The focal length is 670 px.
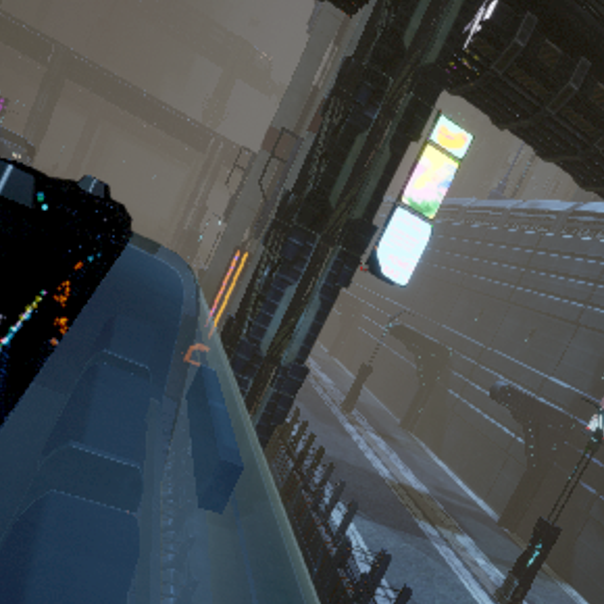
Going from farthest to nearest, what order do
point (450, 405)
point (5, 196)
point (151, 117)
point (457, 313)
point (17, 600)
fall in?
point (151, 117) > point (457, 313) > point (450, 405) > point (17, 600) > point (5, 196)

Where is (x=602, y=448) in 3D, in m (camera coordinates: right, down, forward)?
(10.35, 4.96, 21.09)

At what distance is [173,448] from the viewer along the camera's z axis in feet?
46.6

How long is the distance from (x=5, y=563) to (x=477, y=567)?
57.1 ft

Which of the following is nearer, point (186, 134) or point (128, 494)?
point (128, 494)

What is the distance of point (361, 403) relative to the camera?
122 ft

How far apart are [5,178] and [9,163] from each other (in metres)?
0.08

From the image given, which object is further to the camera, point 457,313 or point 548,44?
point 457,313

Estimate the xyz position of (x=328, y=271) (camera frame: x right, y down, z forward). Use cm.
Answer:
(58, -48, 1303)

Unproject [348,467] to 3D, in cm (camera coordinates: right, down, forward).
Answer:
(164, 568, 2222)

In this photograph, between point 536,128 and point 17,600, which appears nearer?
point 17,600

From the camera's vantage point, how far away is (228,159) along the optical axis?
6650 cm

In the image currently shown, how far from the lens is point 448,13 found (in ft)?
41.9

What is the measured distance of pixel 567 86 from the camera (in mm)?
12890

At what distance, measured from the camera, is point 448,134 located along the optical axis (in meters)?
13.2

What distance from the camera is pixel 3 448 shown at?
549 cm

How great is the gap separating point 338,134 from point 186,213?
53805mm

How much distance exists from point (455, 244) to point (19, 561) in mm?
40030

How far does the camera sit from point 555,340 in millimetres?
27065

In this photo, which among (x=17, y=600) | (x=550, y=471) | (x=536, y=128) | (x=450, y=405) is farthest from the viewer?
(x=450, y=405)

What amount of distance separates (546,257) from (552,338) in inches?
188

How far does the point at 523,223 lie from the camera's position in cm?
3508

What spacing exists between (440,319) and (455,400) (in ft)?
24.3
